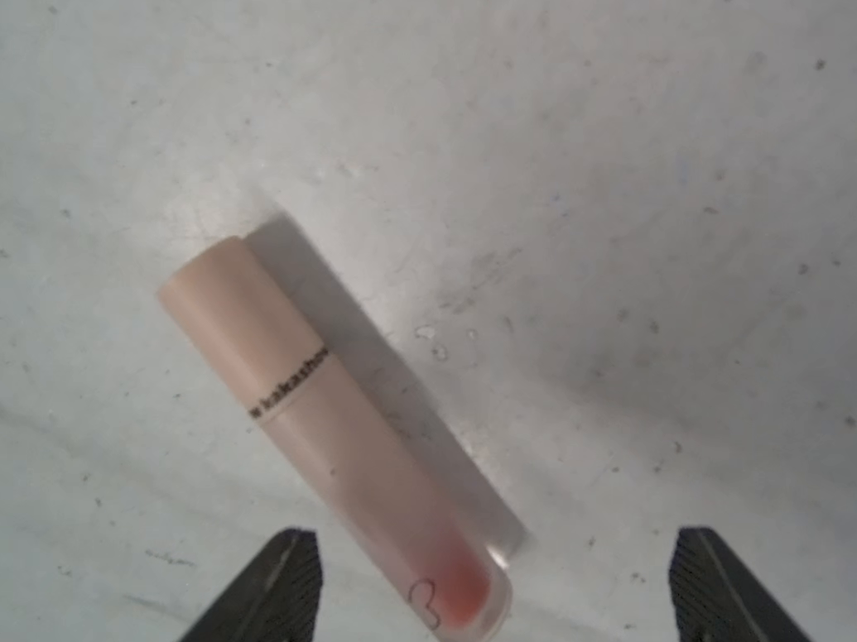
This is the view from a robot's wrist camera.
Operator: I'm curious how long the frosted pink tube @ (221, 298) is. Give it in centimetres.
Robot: 10 cm or so.
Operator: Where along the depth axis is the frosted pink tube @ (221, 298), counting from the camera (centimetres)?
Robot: Maybe 11 cm.
